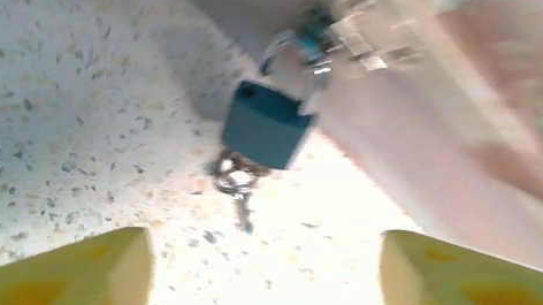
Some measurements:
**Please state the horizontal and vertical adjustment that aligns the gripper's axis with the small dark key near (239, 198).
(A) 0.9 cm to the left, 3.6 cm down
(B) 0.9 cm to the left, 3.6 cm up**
(A) 0.9 cm to the left, 3.6 cm down

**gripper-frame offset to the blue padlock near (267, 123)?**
0.0 cm to the right, 0.5 cm up, 4.4 cm forward

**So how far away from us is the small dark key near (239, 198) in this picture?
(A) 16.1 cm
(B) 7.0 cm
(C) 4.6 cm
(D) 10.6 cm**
(A) 16.1 cm

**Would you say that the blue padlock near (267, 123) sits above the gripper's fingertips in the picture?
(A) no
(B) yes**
(B) yes

